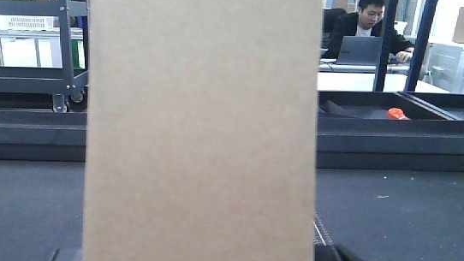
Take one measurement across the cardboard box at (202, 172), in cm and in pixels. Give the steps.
True size ≈ 5.0 cm
Edge pixels: (85, 169), (315, 175)
Size in pixels = √((315 − 85)² + (175 − 169)²) = 230 px
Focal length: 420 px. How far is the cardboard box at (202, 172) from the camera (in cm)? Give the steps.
Depth = focal length × true size ÷ size in pixels = 420 × 5.0 ÷ 230 = 9.1 cm
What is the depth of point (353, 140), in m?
0.942
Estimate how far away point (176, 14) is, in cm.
9.1
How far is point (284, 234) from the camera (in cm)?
9.1
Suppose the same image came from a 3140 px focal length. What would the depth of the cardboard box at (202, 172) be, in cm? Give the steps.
Depth = focal length × true size ÷ size in pixels = 3140 × 5.0 ÷ 230 = 68.3 cm
